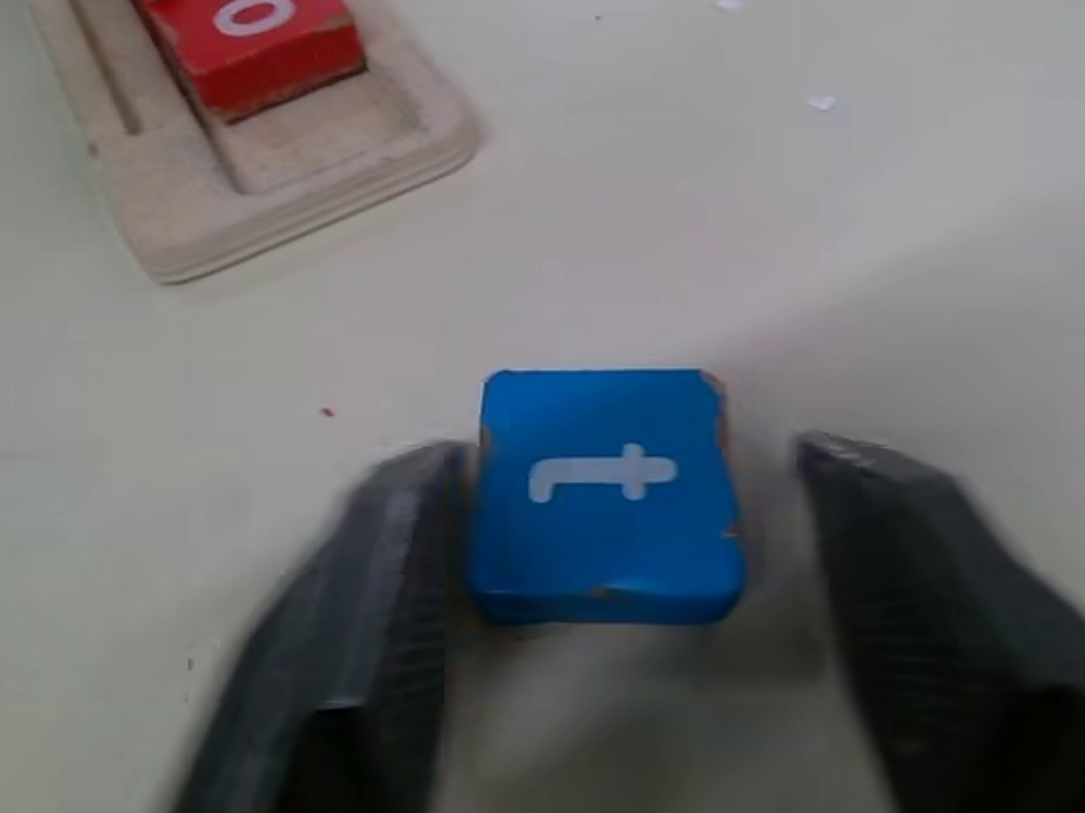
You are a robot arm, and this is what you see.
[request] Counting pixel columns from the left edge, does the pale wood tray seen at 205,193 come after the middle column?
[reply] no
[request] If a box is put right beside the blue block seen at 605,503 on its right-hand side in the picture, is it horizontally closer to the red tile seen at 259,35 than the blue block seen at 605,503 is?
[reply] no
[request] Cropping slivers off the image's upper edge, which object is lost sooner, the blue block seen at 605,503 or the red tile seen at 259,35?
[reply] the red tile
[request] If a cord tied at the lens exactly reached the red tile seen at 259,35, would it be too short for the blue block seen at 605,503?
[reply] no
[request] With x growing to the right, is centre_x minus the red tile seen at 259,35's x less than zero?
[reply] no
